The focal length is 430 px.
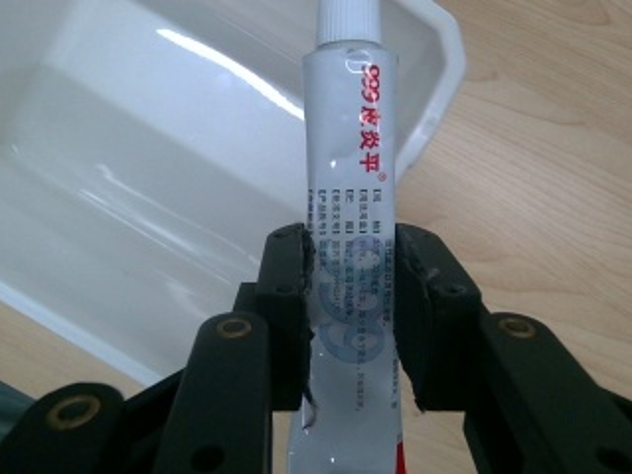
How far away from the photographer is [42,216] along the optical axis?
10.13 inches

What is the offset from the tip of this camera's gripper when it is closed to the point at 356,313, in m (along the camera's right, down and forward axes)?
(0.001, 0.012, -0.009)

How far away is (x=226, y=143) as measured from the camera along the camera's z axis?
11.15 inches

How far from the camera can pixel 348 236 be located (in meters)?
0.104

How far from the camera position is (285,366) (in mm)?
79

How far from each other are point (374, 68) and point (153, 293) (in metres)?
0.206

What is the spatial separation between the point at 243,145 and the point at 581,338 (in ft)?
0.857

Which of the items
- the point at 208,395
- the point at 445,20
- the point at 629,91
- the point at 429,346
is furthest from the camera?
the point at 629,91

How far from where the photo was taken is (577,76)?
273 mm

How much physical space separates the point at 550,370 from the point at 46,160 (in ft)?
1.052

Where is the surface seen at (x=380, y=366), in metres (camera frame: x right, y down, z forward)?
(0.016, 0.031, 0.104)

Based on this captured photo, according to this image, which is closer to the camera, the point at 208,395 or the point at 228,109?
the point at 208,395

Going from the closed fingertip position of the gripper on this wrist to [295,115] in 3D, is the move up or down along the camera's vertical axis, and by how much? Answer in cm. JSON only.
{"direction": "up", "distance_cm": 8.6}

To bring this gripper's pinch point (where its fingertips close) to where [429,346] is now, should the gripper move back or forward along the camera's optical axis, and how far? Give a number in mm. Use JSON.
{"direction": "back", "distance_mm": 35}

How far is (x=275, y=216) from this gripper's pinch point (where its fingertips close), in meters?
0.177

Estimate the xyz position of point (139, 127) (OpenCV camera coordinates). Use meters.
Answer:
(-0.117, -0.073, 0.284)

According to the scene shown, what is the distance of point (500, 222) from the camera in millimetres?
283

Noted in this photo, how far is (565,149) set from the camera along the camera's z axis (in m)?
0.278

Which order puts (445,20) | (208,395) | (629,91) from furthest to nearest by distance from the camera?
(629,91), (445,20), (208,395)

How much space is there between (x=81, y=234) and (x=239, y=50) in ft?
0.513

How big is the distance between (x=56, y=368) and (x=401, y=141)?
0.940 feet

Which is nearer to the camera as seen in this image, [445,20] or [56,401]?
[56,401]

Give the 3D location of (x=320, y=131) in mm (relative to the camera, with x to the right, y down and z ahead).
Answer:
(1, -25, 102)

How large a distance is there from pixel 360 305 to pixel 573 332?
25.1 cm

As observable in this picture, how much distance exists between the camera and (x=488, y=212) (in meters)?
0.283

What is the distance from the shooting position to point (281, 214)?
285 mm

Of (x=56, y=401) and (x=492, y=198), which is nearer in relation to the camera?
(x=56, y=401)
